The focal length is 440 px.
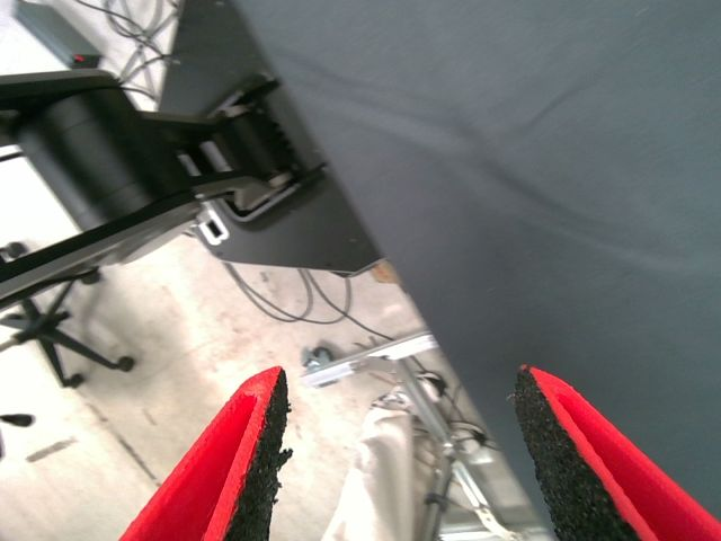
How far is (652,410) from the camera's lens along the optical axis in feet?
0.647

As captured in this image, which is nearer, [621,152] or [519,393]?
[519,393]

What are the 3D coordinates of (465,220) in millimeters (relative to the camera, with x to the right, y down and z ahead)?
(45, -26, 193)

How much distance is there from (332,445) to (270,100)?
1.228m

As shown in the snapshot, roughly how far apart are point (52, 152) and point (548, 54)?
446 mm

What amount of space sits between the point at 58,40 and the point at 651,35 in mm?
1622

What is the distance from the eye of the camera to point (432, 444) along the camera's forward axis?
124.6 cm

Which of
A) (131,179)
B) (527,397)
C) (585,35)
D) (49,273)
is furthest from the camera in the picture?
(131,179)

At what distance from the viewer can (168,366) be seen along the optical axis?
5.732 ft

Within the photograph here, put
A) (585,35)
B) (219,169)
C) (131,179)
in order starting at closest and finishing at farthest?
(585,35)
(131,179)
(219,169)

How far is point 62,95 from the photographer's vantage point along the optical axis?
15.70 inches

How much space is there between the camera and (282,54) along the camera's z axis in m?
0.191

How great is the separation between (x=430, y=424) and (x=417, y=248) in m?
1.133

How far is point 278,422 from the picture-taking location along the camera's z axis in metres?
0.086

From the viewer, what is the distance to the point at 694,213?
0.536ft

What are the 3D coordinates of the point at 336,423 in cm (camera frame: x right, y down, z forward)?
(-9.9, 51.8, 155.2)

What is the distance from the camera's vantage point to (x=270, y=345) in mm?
1513

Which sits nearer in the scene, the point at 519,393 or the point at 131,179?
the point at 519,393

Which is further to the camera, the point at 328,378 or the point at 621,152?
the point at 328,378

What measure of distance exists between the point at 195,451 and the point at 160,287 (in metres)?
1.678

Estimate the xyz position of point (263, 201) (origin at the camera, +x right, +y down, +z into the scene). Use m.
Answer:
(-0.204, -0.156, 0.879)

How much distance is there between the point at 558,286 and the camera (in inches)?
7.49

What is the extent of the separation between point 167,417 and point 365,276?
1222mm
